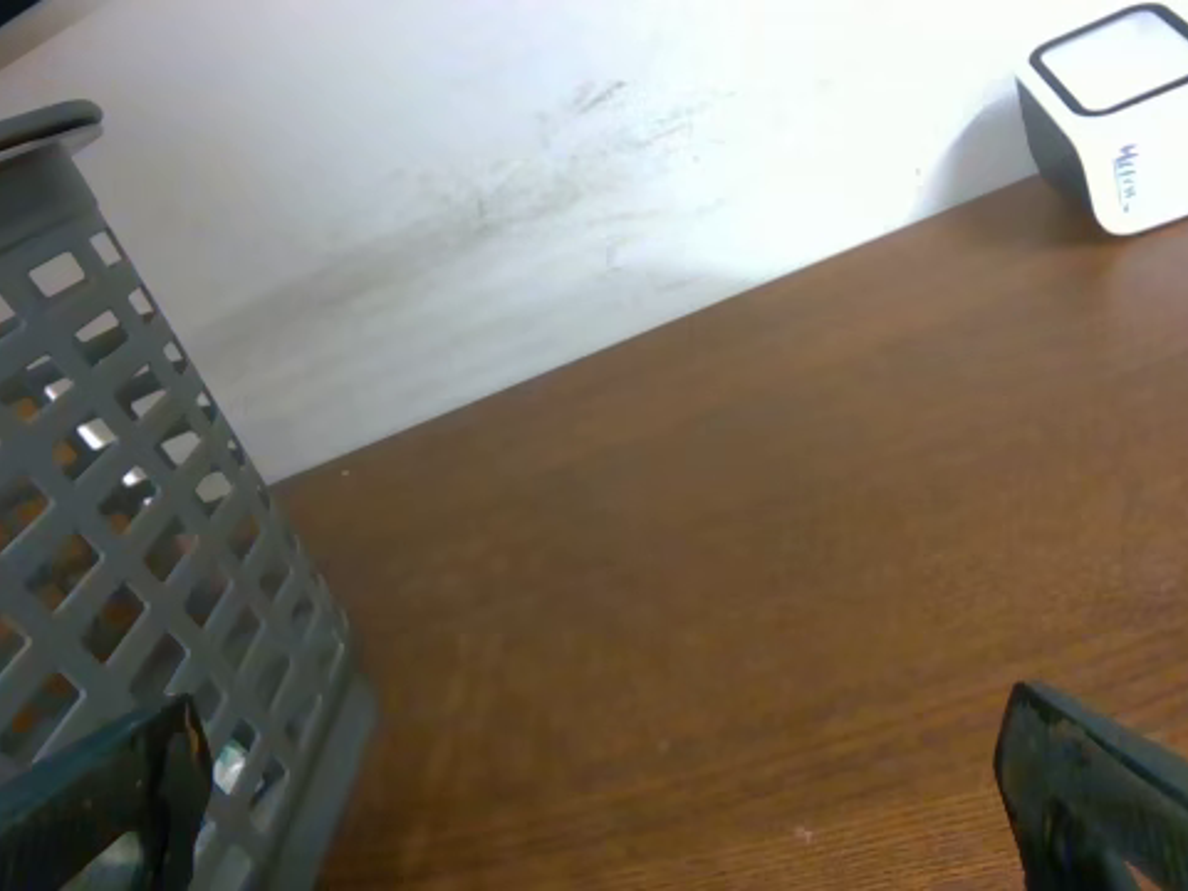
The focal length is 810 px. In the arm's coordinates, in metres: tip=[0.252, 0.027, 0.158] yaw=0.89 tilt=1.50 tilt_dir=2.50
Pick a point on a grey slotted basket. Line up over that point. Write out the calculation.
Grey slotted basket: at (65, 570)
Spot straight below the gripper: below the picture
Gap right in the picture ~ -0.208 m
Gap up in the picture ~ 0.146 m
Picture right, in the arm's axes = (cos(yaw), sin(yaw)) = (cos(0.89), sin(0.89)) = (0.629, 0.777)
Picture up, in the arm's axes = (-sin(yaw), cos(yaw)) = (-0.777, 0.629)
Move = gap right * picture right + gap up * picture up = -0.208 * (0.629, 0.777) + 0.146 * (-0.777, 0.629) = (-0.244, -0.070) m
Goal = tip + move = (0.252, 0.027) + (-0.244, -0.070) = (0.008, -0.043) m
Distance to move = sqrt((-0.244)**2 + (-0.070)**2) = 0.254 m
Already lined up (within 0.02 m)? 0.254 >= 0.02, so no
